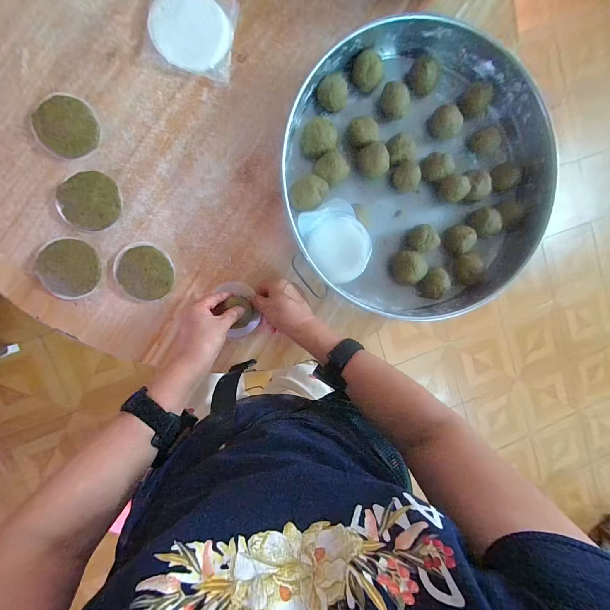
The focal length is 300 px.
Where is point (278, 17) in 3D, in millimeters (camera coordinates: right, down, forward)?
(-40, -443, 454)

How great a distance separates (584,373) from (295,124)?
80.56 inches

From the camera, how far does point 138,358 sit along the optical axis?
1.534ft

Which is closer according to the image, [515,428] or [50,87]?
[50,87]

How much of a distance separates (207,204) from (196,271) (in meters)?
0.11

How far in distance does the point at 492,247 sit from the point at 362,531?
0.53 meters

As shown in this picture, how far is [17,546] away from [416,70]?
706 mm

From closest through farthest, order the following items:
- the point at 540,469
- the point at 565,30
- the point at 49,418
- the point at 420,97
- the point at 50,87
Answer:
the point at 50,87
the point at 420,97
the point at 49,418
the point at 565,30
the point at 540,469

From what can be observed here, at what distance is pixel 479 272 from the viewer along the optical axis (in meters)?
0.51

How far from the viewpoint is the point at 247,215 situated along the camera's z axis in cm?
47.4

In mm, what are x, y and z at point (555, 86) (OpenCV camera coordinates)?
(1240, -1081, 1465)

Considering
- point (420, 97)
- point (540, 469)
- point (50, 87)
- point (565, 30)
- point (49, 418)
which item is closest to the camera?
point (50, 87)

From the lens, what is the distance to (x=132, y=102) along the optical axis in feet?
1.43

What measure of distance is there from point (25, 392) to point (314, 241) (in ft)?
4.45

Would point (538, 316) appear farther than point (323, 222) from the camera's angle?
Yes

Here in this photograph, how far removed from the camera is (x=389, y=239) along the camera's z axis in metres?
0.52

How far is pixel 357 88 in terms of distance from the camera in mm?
475

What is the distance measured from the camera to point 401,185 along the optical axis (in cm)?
48.6

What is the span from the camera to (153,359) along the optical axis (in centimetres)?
47.2

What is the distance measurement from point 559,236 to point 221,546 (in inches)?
79.00

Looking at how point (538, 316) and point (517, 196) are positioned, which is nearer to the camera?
point (517, 196)

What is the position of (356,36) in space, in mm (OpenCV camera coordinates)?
(71, -373, 411)

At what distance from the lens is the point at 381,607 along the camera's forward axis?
146 millimetres
